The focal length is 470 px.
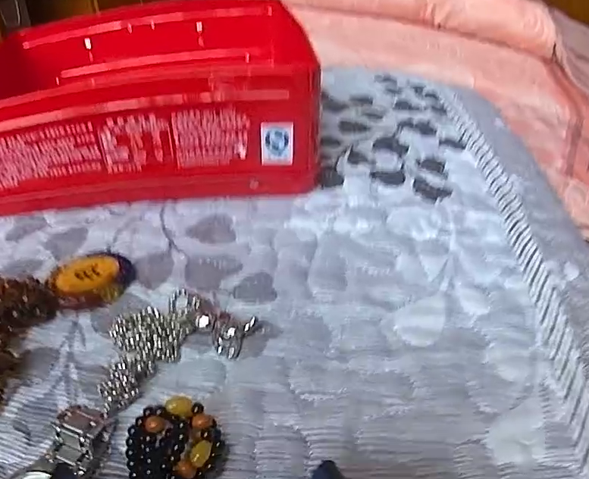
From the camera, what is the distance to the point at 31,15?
1915 mm

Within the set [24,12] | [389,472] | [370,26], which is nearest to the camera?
[389,472]

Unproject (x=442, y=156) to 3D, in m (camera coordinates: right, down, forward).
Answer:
(0.094, -0.055, 0.284)

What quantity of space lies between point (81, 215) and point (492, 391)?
8.11 inches

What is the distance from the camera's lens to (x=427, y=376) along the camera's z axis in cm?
15.6

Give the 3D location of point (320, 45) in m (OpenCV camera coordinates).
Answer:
(0.054, -0.317, 0.716)

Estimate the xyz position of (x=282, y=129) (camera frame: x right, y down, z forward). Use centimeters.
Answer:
(-0.4, -5.2, 21.5)

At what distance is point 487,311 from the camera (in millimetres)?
183

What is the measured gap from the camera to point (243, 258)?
0.658ft

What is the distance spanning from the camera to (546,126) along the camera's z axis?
64.6cm

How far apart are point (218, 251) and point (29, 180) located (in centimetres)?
10.9

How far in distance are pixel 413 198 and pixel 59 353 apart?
0.613 feet

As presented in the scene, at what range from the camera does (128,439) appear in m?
0.119

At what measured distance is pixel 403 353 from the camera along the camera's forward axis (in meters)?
0.164

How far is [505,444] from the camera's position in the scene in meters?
0.136

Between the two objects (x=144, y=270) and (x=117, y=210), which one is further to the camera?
(x=117, y=210)

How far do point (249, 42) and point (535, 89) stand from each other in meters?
0.514

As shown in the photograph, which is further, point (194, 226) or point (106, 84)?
point (194, 226)

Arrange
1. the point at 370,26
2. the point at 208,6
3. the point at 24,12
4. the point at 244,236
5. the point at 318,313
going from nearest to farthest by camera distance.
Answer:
the point at 318,313
the point at 244,236
the point at 208,6
the point at 370,26
the point at 24,12

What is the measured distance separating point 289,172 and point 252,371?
0.359 feet

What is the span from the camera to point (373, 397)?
5.86 inches

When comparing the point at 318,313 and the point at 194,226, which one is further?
the point at 194,226

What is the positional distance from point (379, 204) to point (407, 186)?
2.8cm
